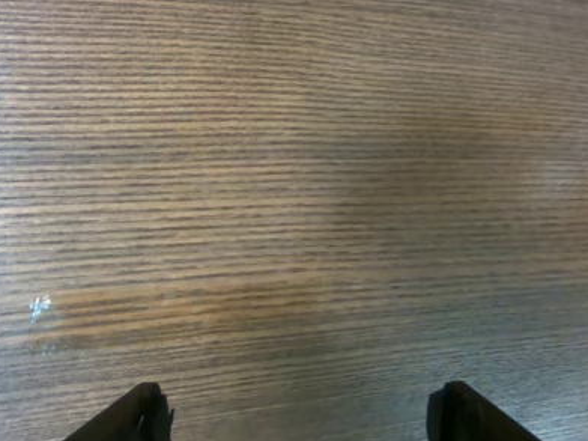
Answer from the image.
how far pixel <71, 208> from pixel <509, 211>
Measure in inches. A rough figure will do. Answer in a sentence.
It comes to 6 inches.
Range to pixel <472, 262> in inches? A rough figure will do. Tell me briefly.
About 7 inches.
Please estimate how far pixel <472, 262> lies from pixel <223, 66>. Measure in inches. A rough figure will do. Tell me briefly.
Straight line: 5 inches.
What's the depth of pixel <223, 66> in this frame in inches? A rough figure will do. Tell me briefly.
Maybe 6 inches.
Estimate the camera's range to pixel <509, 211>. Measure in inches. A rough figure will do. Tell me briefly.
Roughly 8 inches from the viewpoint.
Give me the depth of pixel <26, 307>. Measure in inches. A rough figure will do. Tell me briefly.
6 inches or so.
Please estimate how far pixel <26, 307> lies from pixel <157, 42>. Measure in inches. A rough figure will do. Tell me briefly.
Just about 3 inches.
